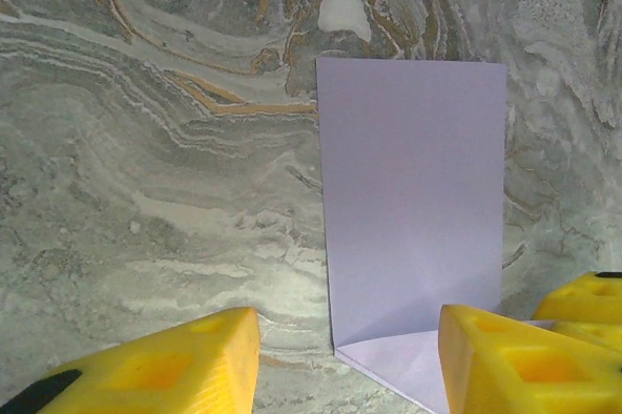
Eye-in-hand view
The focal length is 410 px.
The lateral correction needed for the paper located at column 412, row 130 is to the right.
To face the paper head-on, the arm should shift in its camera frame up.
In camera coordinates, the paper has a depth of 157 mm.
